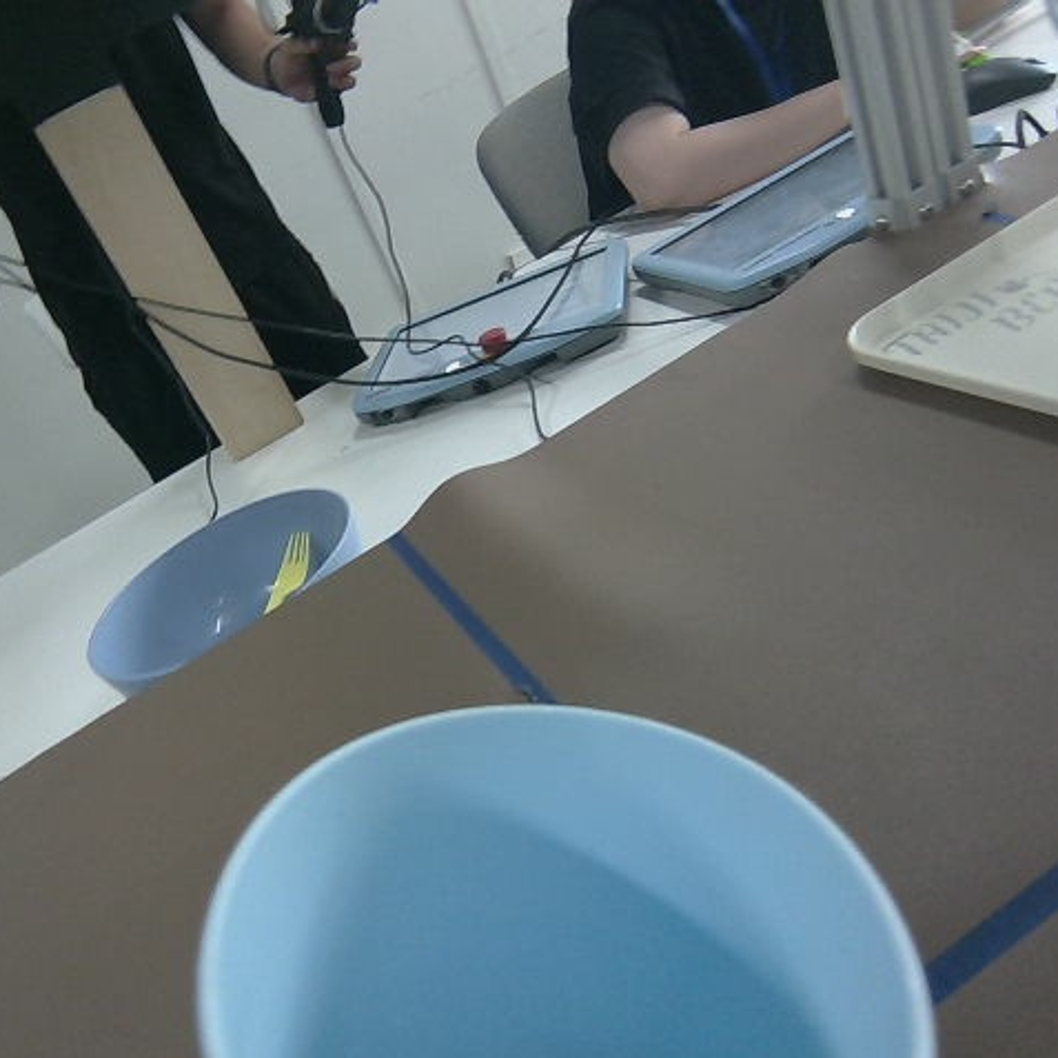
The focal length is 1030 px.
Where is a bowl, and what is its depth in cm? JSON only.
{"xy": [200, 593], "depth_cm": 75.5}
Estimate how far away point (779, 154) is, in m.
1.142
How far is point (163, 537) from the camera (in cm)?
108.0
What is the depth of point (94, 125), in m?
1.017
